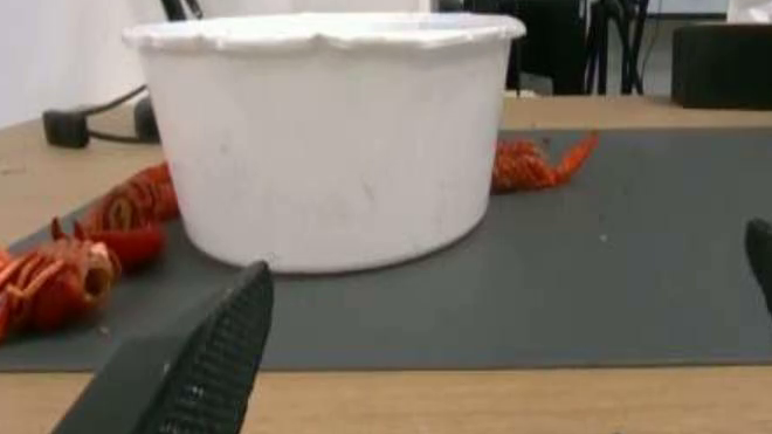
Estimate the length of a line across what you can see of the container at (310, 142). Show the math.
Real span ≈ 17.3 cm
Edges: (163, 142), (495, 142)
Span in the image = 495 − 163 = 332 px
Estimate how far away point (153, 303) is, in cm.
26.3
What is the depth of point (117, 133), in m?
0.621
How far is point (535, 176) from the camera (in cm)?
40.8
